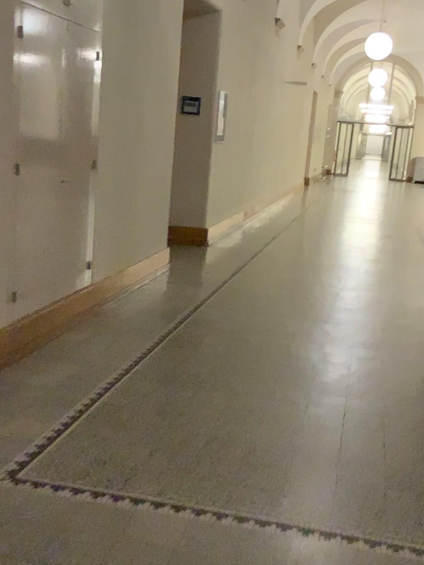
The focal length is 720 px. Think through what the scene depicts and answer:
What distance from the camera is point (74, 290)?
195 inches

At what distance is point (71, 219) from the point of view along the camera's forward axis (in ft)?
15.6

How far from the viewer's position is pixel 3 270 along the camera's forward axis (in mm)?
3928

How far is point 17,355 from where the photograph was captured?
4.17 metres

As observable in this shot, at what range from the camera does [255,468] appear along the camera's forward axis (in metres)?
3.01

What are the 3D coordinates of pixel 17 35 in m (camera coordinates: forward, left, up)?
(3.77, 1.01, 1.29)

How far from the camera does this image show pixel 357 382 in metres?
4.13

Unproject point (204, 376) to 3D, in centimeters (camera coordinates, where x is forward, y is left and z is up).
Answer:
(406, 4, -52)

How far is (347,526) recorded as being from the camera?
2616 mm

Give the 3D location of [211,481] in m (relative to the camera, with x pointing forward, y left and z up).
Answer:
(2.88, 0.00, -0.79)

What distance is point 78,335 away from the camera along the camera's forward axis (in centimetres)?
468

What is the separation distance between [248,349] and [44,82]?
2012 millimetres

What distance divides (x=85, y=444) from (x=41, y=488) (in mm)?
419

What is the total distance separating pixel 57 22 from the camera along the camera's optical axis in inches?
166
